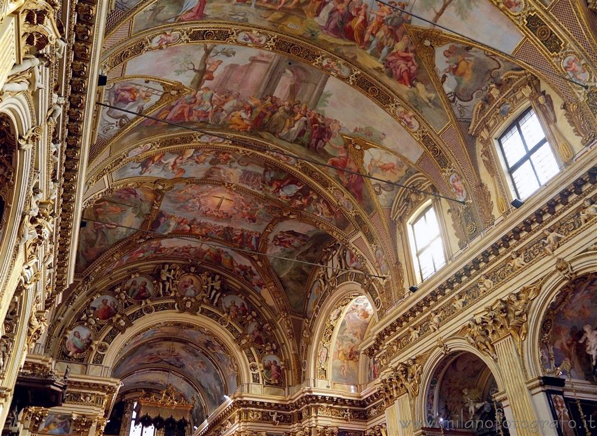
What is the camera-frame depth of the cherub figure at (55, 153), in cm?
753.7
